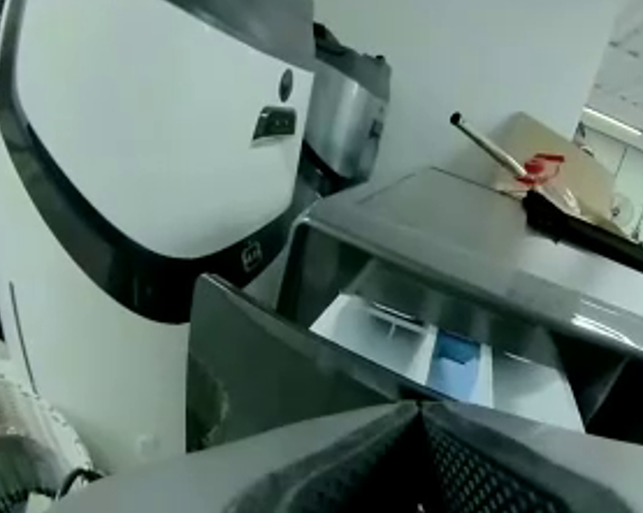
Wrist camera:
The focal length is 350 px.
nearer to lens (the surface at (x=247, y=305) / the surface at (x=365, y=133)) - The surface at (x=247, y=305)
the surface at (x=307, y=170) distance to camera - 105.6 centimeters
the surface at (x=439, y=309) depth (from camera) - 18.9 centimeters
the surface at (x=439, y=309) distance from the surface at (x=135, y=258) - 38.6 centimeters
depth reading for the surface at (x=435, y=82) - 129.8 centimeters
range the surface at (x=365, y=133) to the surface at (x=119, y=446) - 103.7 centimeters
